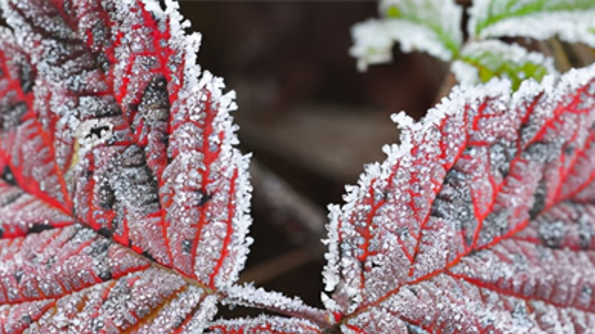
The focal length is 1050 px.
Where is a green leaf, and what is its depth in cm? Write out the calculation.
Location: (500, 63)
Edge pixels: (454, 63), (552, 65)
Apparent size = √((552 - 454)² + (65 - 63)²) = 98 px
Actual size ≈ 1.6 cm
Distance = focal length × actual size / apparent size = 1050 × 1.6 / 98 = 17.1 cm
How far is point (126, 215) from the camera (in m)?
0.156
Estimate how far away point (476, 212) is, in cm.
15.4
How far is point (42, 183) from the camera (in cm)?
15.9
